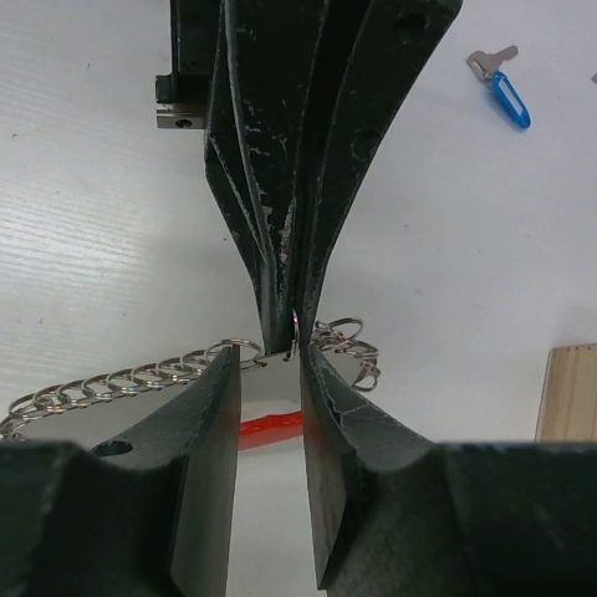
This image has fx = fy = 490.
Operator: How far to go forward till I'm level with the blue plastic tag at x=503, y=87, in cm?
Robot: 25.4
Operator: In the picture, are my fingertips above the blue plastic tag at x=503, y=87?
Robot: no
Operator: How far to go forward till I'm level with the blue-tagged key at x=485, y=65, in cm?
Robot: 27.8
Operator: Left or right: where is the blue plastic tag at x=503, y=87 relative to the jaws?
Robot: right
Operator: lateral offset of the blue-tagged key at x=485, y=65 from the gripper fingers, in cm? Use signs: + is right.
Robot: 15.7
